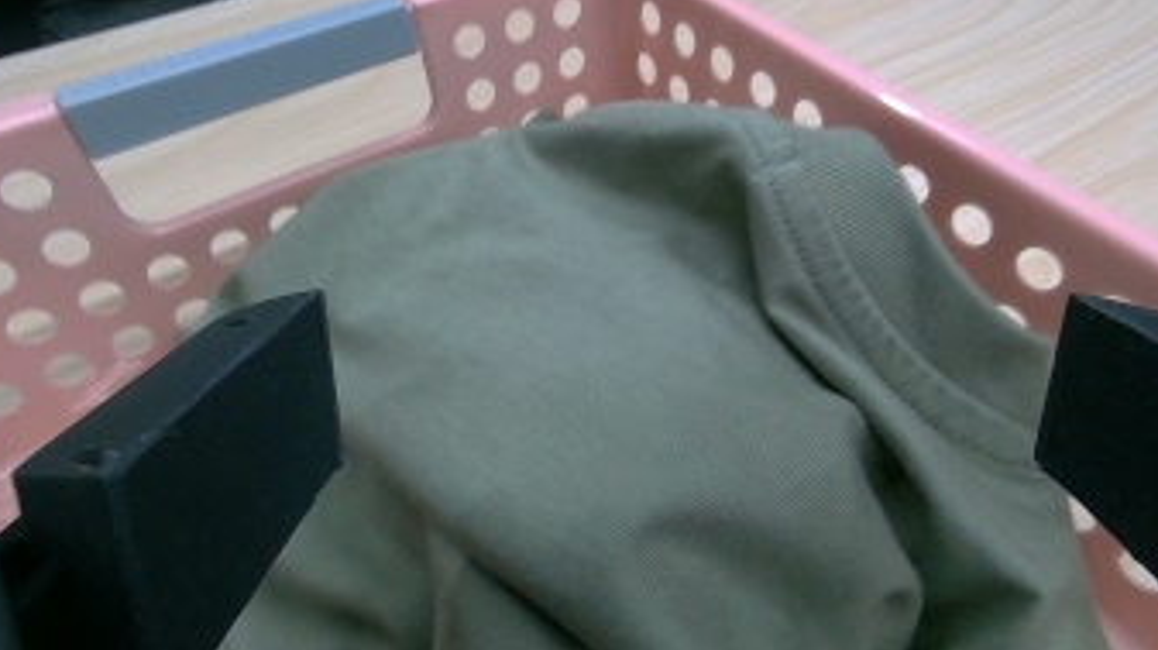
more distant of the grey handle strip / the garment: The grey handle strip
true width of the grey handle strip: 1.5 cm
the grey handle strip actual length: 7.8 cm
